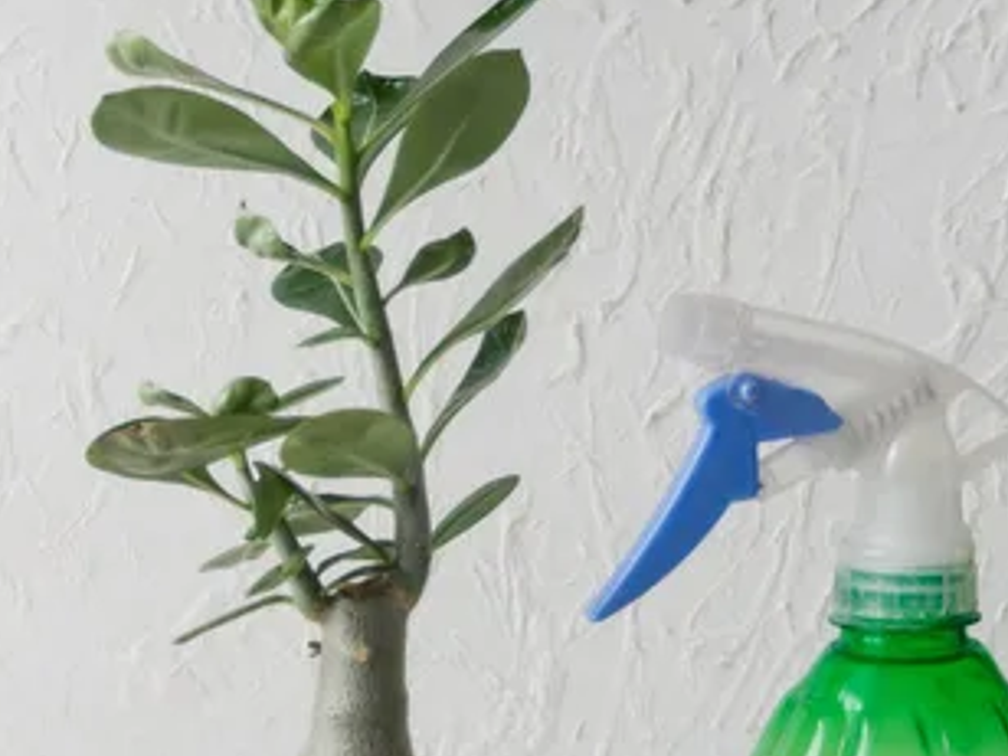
* **estimated depth of the plant stem at (384, 364):** 81.7 centimeters
* **the white nozzle at (868, 443) camera distance:** 80.5 centimeters
* **3D distance between the white nozzle at (868, 443) and the plant stem at (384, 364):** 12.0 centimeters
* **farther from viewpoint the surface at (220, 8) vs the surface at (823, 708):** the surface at (220, 8)
* **Euclidean the surface at (823, 708)–the surface at (443, 646):** 26.8 centimeters
* **lens-to-surface at (443, 646) distance:** 107.1 centimeters
* **the surface at (983, 31) range from camera:** 103.1 centimeters
